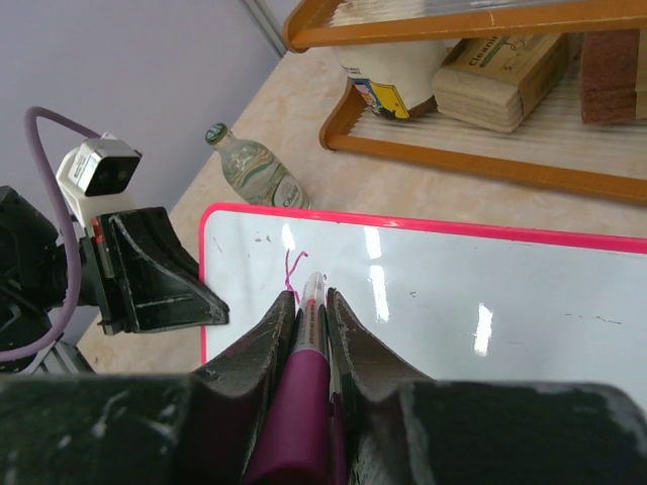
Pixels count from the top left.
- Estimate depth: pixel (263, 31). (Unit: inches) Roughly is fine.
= 32
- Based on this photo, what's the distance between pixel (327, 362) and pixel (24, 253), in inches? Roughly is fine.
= 14
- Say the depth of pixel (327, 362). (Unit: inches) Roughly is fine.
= 4
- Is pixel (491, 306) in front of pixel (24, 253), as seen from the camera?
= Yes.
